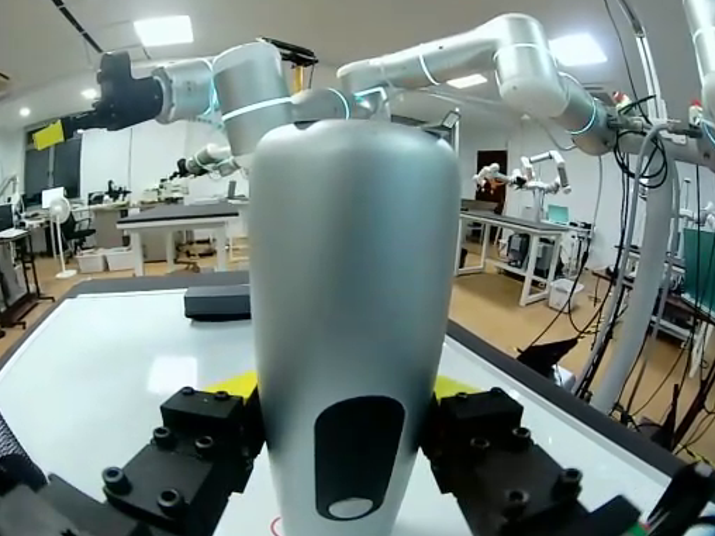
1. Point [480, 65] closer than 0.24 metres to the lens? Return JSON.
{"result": false}
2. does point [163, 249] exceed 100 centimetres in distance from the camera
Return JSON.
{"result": true}
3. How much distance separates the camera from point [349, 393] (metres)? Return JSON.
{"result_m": 0.066}
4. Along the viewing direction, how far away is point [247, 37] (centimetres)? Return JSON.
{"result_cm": 232.2}
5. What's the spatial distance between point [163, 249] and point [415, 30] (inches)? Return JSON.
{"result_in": 149.3}
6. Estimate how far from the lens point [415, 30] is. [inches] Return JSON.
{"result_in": 88.6}
